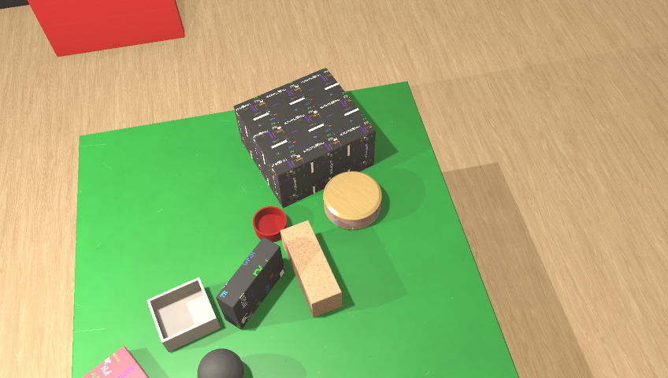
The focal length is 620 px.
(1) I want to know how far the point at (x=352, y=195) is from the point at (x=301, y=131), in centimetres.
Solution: Approximately 12.0 cm
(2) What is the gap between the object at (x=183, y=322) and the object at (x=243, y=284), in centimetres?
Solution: Approximately 0.9 cm
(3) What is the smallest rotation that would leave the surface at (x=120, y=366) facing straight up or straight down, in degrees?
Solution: Approximately 0°
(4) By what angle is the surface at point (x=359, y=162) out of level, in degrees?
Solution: Approximately 90°
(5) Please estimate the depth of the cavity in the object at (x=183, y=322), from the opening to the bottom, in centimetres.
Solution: Approximately 3.1 cm
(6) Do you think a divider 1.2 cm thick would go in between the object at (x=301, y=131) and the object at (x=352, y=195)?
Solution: No
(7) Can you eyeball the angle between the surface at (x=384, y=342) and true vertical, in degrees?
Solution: Approximately 90°
